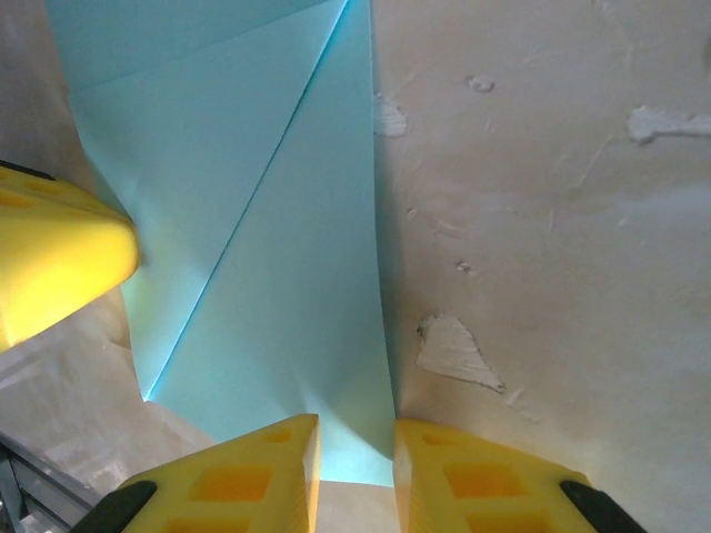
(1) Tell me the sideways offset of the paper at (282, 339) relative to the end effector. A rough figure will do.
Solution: left 2 cm
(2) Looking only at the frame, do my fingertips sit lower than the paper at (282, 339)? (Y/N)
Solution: Y
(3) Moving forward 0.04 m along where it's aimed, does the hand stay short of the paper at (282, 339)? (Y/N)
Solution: N
